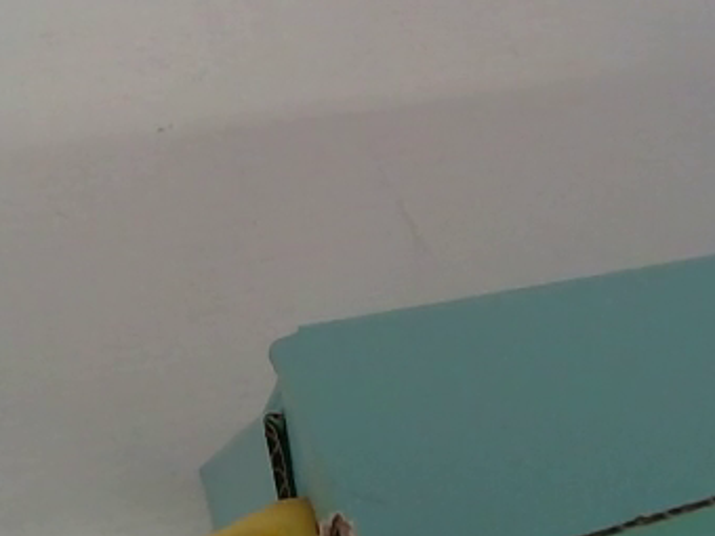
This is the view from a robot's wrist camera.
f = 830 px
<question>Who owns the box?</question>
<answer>I can't tell from the photo who owns the box.</answer>
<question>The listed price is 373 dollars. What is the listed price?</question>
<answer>The listed price is 373 dollars.</answer>
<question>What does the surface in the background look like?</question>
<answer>It is a plain, pale whitish-grey surface with a few faint marks.</answer>
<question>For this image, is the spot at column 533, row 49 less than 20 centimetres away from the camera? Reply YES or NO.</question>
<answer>NO</answer>
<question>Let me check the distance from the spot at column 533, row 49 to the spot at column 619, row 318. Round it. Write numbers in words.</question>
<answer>Sixteen centimetres</answer>
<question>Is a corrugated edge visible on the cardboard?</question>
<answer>Yes, a wavy corrugated edge can be seen.</answer>
